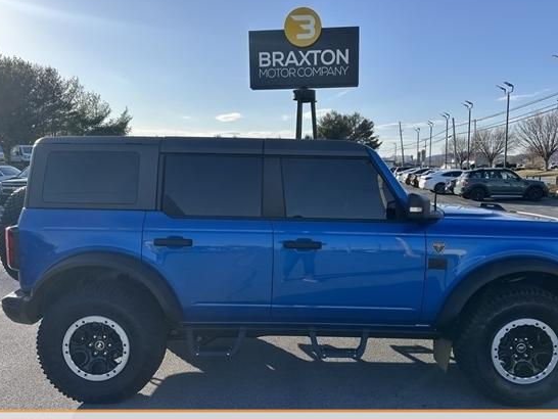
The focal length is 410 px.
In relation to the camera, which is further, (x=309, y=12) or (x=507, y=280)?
(x=309, y=12)

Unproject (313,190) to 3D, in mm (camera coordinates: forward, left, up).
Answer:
(3163, -268, 147)

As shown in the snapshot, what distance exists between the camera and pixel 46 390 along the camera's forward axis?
3282mm

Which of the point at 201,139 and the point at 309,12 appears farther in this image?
the point at 309,12

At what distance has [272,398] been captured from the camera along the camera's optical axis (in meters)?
3.17

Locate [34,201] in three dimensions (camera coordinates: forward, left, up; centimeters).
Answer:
(319, 185, 6)

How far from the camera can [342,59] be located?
9.09m

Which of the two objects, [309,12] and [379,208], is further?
[309,12]

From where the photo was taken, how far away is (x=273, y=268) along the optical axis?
9.97 ft

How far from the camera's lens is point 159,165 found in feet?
10.5

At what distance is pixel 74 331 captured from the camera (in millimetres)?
3141

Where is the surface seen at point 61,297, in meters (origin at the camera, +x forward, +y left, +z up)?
(3.24, 1.68, -0.69)

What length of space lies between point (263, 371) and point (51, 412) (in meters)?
1.62

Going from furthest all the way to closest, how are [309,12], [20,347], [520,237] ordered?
[309,12], [20,347], [520,237]

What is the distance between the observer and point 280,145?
3.23 m

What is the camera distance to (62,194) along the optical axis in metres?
3.20

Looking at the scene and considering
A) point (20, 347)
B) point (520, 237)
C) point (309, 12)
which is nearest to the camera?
point (520, 237)

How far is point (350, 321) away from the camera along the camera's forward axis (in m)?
3.13

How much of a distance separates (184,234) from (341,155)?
134 centimetres

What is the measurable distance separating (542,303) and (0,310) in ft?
19.1

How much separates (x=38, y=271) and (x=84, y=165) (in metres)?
0.87

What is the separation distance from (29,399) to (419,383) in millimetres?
3080

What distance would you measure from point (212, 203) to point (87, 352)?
1465 mm
